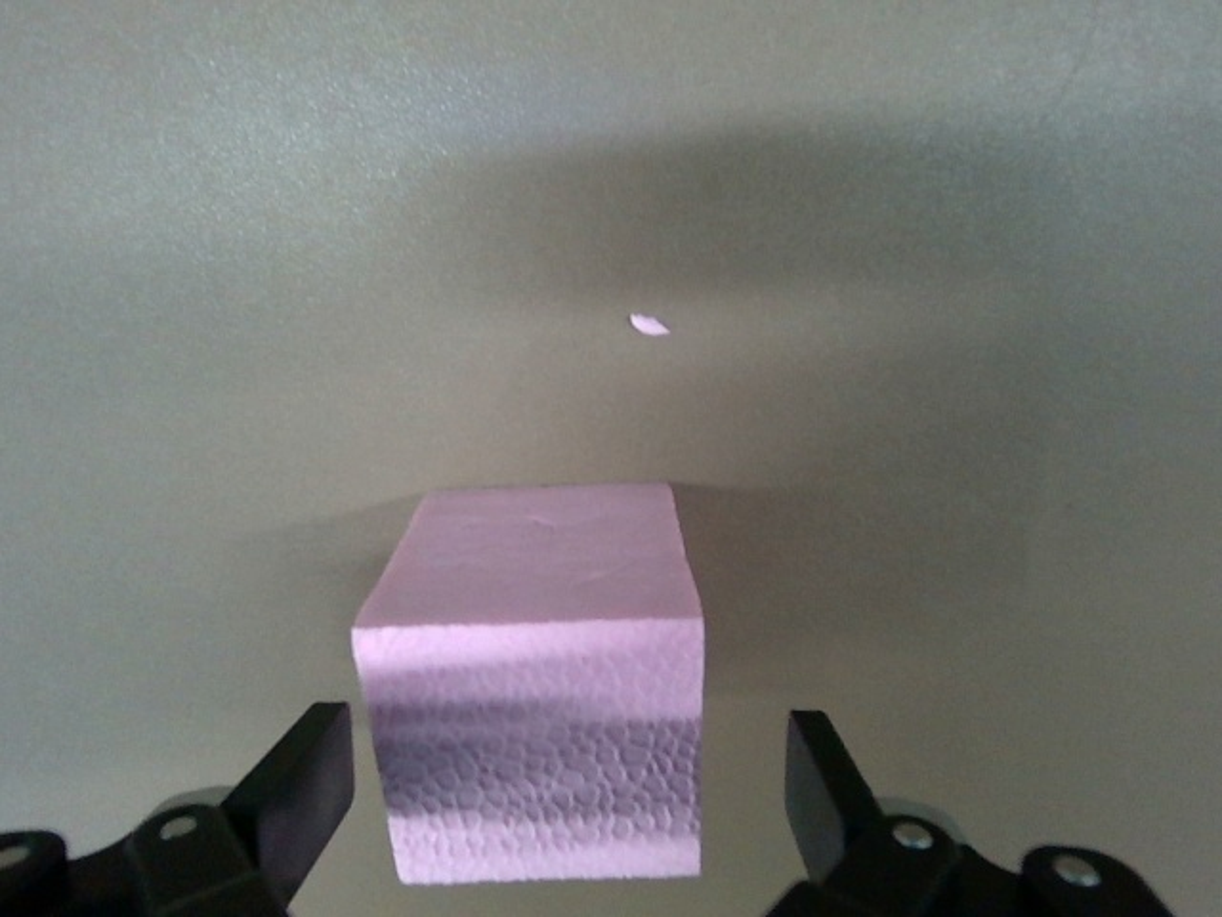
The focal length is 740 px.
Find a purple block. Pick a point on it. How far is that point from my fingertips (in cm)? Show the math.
Where the fingertips would meet: at (570, 746), depth ≈ 16.4 cm
Purple block: at (527, 635), depth ≈ 12.4 cm
Ahead = object depth - fingertip depth = 12.4 - 16.4 = -4.0 cm
Right of the fingertips ≈ -0.5 cm
Down from the fingertips ≈ -3.4 cm
Total distance = sqrt(ahead^2 + right^2 + down^2) = sqrt((-4.0)^2 + (-0.5)^2 + (-3.4)^2) = 5.3 cm
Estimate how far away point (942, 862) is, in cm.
9.9
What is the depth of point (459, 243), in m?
0.161
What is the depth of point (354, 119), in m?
0.152
